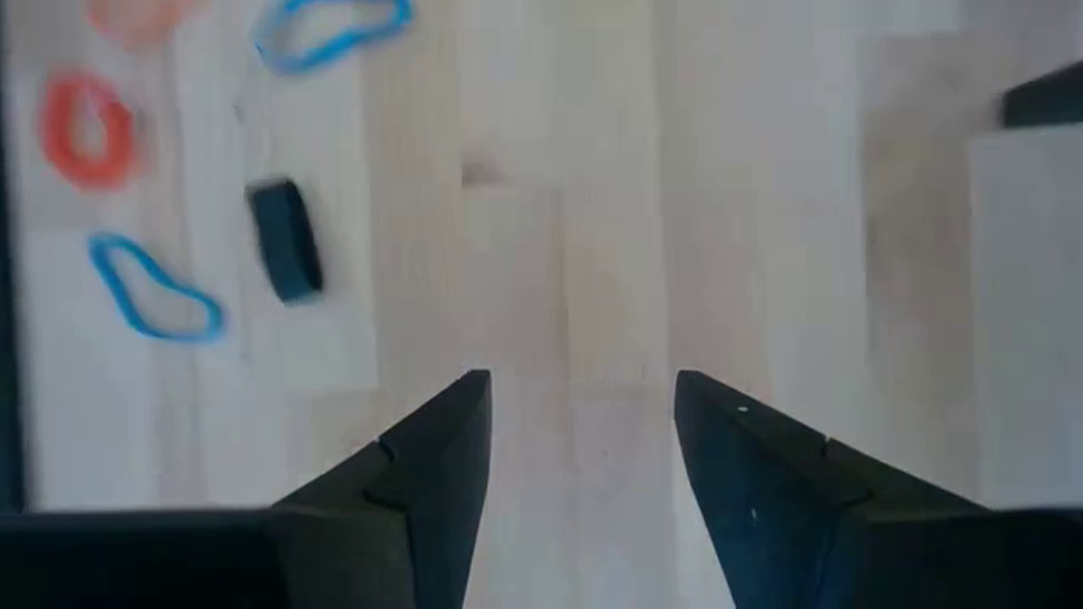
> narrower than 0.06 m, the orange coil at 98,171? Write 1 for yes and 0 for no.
1
